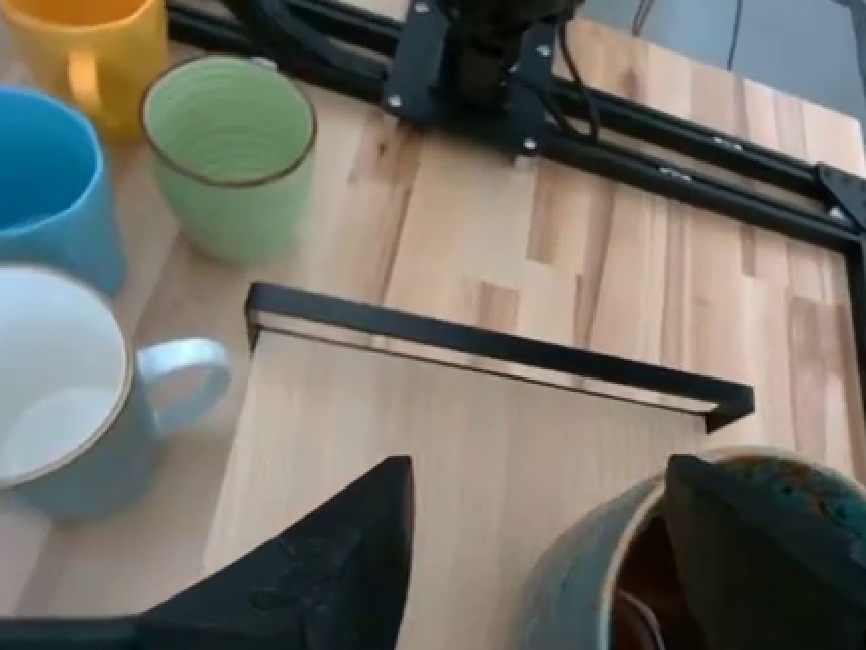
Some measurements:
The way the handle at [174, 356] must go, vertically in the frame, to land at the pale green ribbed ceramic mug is up.
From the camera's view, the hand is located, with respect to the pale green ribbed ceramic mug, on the right.
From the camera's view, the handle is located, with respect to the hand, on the left.
